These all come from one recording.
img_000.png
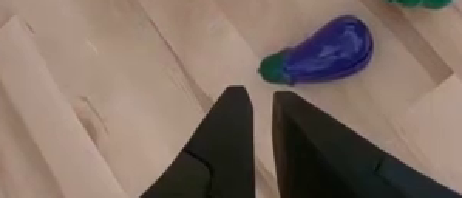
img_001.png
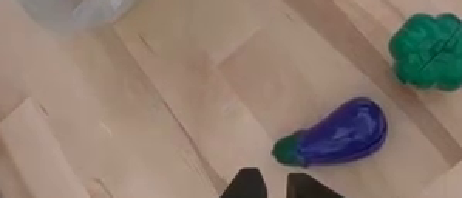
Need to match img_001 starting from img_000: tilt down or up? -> up
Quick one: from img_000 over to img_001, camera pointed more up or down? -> up
